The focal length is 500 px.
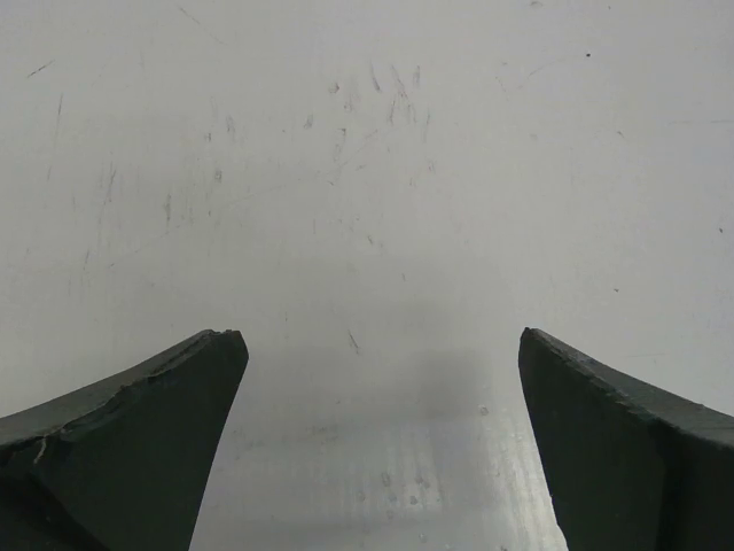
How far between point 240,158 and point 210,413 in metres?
0.14

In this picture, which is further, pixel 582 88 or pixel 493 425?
pixel 582 88

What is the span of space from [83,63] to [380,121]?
0.15 m

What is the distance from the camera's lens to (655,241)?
0.22 metres

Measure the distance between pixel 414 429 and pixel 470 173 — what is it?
0.12 meters

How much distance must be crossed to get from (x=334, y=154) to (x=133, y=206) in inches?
3.70

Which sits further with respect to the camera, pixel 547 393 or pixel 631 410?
pixel 547 393

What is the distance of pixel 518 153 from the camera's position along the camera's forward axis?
0.23m

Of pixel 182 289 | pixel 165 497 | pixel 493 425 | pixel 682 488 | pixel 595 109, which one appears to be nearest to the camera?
pixel 682 488

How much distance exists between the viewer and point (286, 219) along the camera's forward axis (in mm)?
223

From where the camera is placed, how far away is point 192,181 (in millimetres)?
230

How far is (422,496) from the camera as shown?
18.5 cm

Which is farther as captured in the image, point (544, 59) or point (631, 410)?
point (544, 59)

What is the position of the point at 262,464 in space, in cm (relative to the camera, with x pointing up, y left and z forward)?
(-7.2, 4.0, 19.1)

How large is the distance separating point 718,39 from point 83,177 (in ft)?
1.07

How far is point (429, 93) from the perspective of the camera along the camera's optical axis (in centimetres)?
24.5

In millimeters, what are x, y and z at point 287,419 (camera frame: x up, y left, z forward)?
(-57, 31, 196)

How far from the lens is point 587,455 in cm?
10.0

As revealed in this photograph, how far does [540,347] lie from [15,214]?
231 millimetres

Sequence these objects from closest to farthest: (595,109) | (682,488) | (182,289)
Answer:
(682,488) → (182,289) → (595,109)

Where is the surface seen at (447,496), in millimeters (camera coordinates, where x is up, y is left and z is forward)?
(-83, -30, 185)

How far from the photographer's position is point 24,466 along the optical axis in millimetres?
63

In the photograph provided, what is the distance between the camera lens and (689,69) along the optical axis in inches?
9.76
